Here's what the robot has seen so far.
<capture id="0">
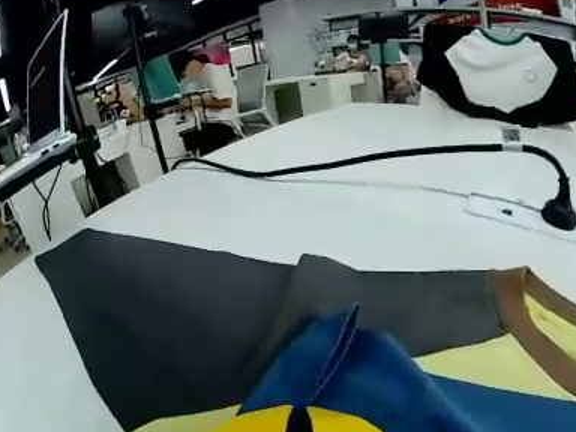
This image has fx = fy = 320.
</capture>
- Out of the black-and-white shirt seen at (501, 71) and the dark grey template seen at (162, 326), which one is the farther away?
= black-and-white shirt
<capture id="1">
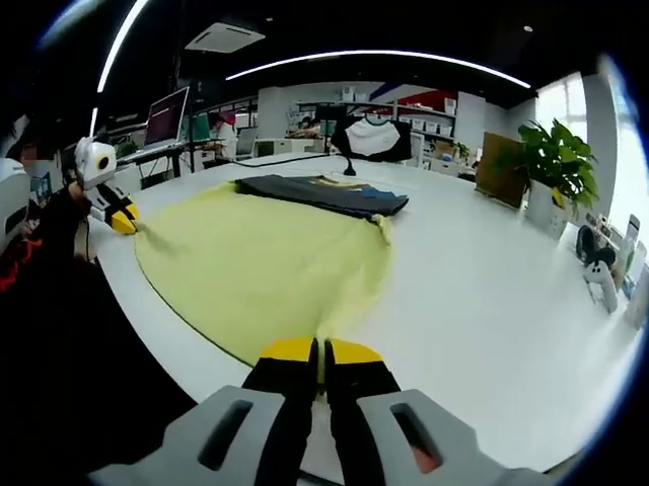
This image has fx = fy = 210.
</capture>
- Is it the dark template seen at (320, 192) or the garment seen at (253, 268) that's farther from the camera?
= dark template
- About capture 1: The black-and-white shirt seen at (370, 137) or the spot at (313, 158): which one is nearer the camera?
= spot at (313, 158)
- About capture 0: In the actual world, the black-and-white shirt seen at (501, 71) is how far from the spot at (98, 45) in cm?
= 197.1
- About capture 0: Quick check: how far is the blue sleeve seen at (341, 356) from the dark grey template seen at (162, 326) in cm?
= 11.2
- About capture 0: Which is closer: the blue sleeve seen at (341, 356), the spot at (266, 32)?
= blue sleeve seen at (341, 356)
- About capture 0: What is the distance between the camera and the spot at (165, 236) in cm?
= 28.6
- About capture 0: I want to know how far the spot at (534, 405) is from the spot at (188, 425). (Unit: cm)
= 14.9
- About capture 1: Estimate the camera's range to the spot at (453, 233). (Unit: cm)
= 28.3
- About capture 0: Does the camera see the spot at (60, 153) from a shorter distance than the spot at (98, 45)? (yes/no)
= Yes.
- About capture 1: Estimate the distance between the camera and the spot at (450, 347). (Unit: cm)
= 11.4
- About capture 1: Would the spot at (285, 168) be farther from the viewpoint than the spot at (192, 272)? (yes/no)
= Yes.
